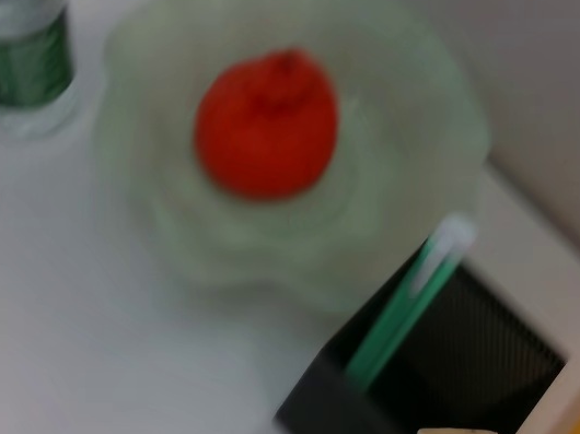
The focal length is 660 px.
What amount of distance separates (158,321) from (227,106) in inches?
4.75

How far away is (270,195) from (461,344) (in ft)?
0.447

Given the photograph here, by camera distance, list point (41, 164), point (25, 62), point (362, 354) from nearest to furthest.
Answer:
1. point (362, 354)
2. point (25, 62)
3. point (41, 164)

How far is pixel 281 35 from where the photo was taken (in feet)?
1.360

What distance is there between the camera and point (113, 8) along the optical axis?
17.34 inches

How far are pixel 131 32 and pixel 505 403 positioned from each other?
0.270 meters

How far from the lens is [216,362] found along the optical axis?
0.344m

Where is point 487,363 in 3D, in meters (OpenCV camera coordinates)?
(0.086, 0.064, 0.290)

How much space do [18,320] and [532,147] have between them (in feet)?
0.996

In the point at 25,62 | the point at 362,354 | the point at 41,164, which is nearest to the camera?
the point at 362,354

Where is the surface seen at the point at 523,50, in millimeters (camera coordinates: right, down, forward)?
(128, -91, 364)

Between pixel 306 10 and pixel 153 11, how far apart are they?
96 millimetres

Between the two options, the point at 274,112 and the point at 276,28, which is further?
the point at 276,28

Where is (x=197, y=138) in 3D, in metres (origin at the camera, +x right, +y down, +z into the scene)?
(-0.053, -0.045, 0.378)

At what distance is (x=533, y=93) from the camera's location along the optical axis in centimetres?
37.6

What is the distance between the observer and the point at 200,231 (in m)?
0.364

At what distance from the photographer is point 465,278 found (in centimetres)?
27.1

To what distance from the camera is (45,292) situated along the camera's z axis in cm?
34.5

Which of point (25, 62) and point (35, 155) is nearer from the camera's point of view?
point (25, 62)

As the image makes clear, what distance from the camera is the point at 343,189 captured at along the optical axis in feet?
1.322

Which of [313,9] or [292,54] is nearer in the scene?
[292,54]

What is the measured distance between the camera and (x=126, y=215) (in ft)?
1.225

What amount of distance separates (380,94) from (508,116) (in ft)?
0.257
